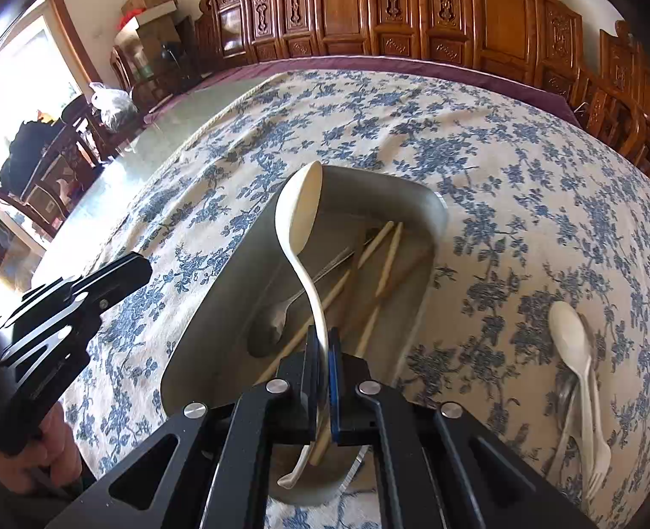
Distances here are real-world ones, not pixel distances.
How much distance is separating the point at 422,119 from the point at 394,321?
278 mm

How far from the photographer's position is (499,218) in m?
0.205

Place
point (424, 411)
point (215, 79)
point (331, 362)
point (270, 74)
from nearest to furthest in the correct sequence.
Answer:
point (424, 411) < point (331, 362) < point (270, 74) < point (215, 79)

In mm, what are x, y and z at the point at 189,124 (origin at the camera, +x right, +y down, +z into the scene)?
(-301, -315, 469)

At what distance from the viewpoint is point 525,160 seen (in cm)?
24.0

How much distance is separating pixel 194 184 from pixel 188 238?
0.301 ft

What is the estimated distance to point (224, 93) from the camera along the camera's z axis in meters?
0.537

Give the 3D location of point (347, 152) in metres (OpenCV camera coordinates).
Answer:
(0.026, -0.130, 0.286)

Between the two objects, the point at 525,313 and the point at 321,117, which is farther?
the point at 321,117

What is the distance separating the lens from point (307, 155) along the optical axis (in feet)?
0.963

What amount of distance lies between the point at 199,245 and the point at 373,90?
0.378 m

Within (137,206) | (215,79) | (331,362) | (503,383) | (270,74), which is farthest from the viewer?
(215,79)

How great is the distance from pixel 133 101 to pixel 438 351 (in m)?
1.824

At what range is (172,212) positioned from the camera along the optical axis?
0.956ft

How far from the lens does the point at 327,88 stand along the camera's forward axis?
40.6cm

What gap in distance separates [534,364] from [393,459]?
0.542 ft

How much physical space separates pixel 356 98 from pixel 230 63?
4.641ft

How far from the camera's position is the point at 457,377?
0.485 feet

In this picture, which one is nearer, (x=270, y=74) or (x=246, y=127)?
(x=246, y=127)

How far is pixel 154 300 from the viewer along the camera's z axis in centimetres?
22.9

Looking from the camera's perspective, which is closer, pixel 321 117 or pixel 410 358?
pixel 410 358

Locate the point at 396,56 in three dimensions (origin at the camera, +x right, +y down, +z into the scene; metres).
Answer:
(0.306, -0.882, 0.821)

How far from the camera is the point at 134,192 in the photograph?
367 millimetres
